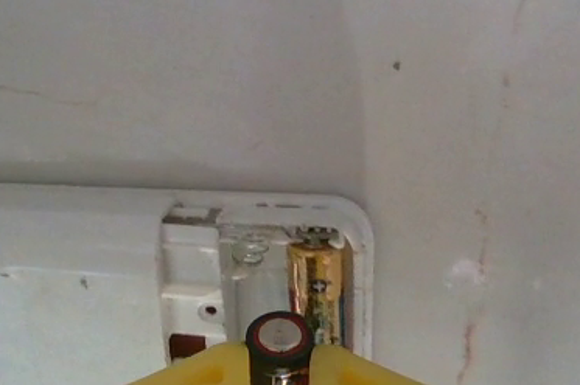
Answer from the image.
(1) Suppose the seated battery at (317, 291) is rotated so it points at the remote control at (14, 298). Does it then point right or left in the camera's view?
Solution: left
(2) A pointer held at the seated battery at (317, 291) should indicate the remote control at (14, 298). Which way in the image does it aim horizontally, left or right?
Solution: left
